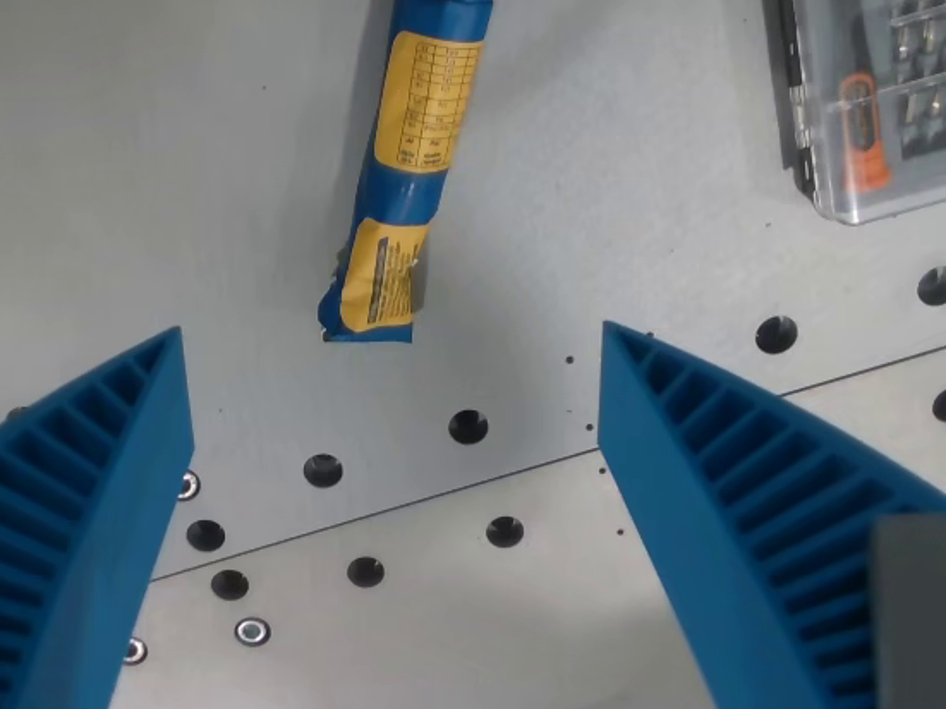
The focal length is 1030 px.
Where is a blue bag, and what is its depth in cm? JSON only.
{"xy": [414, 148], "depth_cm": 38.3}
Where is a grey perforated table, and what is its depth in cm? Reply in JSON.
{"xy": [88, 139], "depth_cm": 41.3}
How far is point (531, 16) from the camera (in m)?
0.40
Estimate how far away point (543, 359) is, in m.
0.46
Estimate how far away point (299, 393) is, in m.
0.47
